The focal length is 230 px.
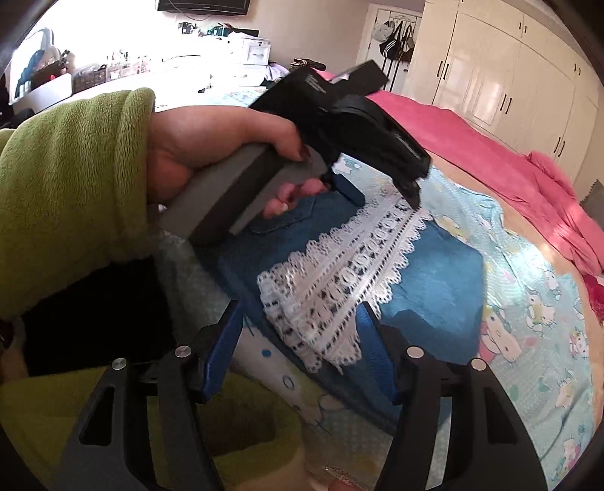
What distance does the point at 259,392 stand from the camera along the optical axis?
14.2 cm

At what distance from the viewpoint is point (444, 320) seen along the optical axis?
15.4 centimetres

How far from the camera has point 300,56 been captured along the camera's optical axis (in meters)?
1.90

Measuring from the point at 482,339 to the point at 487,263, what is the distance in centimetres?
15.7

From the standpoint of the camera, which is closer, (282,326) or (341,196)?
(282,326)

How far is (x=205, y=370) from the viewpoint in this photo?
0.06 metres

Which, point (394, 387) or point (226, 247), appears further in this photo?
point (226, 247)

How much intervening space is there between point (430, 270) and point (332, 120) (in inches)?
5.98

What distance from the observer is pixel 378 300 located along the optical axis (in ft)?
0.54

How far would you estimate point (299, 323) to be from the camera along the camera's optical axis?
148 mm

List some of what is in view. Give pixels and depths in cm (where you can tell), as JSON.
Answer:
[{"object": "pants", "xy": [434, 283], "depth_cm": 17.8}, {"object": "lace", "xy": [340, 264]}]

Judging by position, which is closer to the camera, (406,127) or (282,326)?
(282,326)

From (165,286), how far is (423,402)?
198 mm

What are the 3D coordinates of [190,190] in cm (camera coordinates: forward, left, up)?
(11.5, 6.1, 3.2)

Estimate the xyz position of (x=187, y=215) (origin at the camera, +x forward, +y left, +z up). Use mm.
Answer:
(116, 61, 18)

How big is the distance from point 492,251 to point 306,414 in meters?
0.37

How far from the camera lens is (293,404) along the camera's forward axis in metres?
0.14

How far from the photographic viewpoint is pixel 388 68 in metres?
2.38
